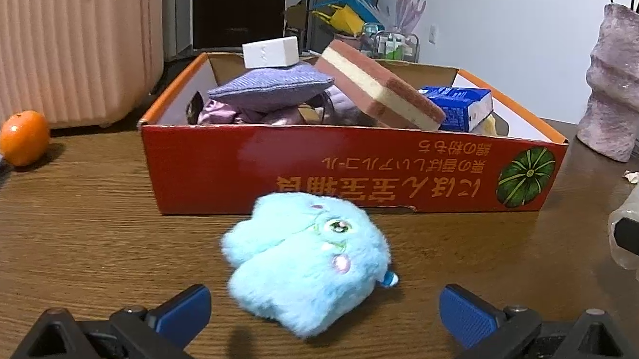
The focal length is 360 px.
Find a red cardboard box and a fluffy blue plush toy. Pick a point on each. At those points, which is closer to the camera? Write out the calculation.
Red cardboard box: pixel (204, 170), depth ≈ 22.6 cm
Fluffy blue plush toy: pixel (308, 256), depth ≈ 17.5 cm
Comparison: 17.5 < 22.6
Closer: fluffy blue plush toy
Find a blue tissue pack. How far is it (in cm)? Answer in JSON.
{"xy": [465, 107], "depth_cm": 26.2}
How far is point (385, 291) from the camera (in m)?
0.205
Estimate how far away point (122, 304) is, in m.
0.176
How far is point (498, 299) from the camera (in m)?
0.203
